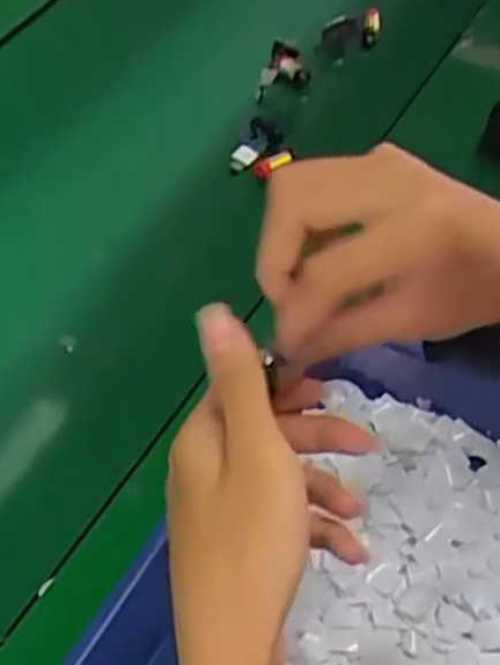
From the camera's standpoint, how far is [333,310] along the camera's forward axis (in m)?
0.30

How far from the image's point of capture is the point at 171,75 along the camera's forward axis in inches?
49.58

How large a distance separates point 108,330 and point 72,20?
0.38 metres

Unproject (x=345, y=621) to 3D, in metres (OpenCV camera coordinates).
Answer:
(0.052, 0.158, 0.421)

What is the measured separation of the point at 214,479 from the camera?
0.28m

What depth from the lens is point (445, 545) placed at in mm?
449

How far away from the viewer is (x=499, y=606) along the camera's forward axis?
1.405 feet

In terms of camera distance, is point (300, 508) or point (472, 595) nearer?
point (300, 508)

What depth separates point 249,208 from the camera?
2.774ft

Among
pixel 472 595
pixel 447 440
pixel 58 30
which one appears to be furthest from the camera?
pixel 58 30

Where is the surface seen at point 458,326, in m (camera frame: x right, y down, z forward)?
(0.087, -0.002, 0.336)

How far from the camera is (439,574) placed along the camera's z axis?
17.22 inches

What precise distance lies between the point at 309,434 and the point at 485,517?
6.90 inches

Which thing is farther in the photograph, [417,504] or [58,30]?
[58,30]

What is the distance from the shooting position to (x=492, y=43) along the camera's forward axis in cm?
82.2

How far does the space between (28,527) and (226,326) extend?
0.77m

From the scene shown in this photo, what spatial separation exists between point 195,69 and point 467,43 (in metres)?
0.59

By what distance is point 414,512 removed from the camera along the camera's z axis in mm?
462

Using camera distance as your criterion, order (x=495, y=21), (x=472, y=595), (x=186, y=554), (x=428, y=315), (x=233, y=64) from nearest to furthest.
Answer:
(x=186, y=554) → (x=428, y=315) → (x=472, y=595) → (x=495, y=21) → (x=233, y=64)

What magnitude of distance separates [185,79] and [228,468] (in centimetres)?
111.0

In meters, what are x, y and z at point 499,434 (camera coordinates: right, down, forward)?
(0.156, 0.064, 0.498)

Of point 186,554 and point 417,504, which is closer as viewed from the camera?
point 186,554

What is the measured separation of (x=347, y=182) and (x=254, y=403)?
3.52 inches
